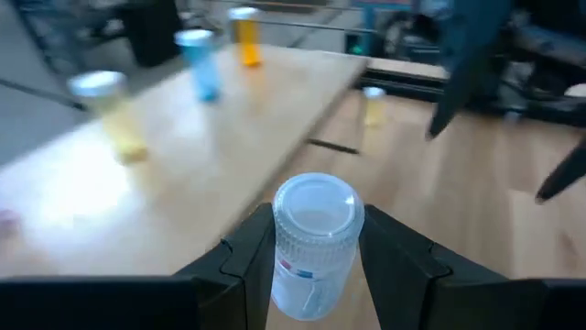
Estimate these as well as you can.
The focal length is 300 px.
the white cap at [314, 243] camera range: 3.8 inches
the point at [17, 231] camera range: 7.2 inches
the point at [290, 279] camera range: 4.5 inches
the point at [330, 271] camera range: 4.3 inches
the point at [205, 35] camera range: 10.5 inches
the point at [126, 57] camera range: 127.0 inches
